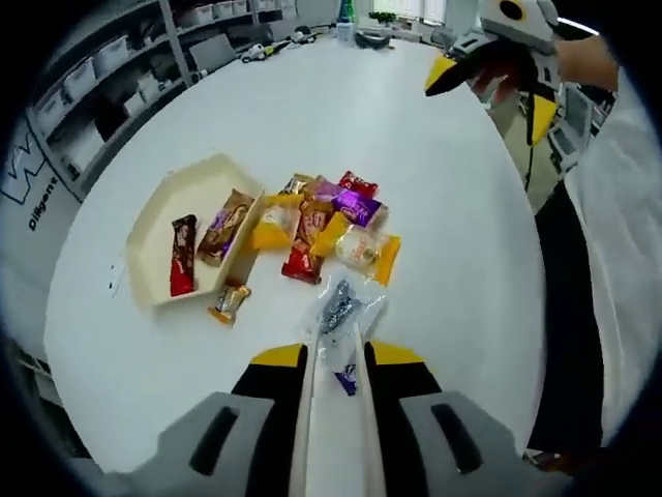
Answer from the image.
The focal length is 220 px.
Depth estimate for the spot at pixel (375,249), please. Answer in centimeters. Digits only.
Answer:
19.2
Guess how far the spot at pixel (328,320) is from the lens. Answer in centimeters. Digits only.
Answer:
17.0
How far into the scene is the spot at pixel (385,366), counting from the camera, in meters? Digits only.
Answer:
0.079
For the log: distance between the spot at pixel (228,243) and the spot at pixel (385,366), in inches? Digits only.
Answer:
7.3
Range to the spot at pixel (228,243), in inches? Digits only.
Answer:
8.0
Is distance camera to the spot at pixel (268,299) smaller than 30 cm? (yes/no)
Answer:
Yes
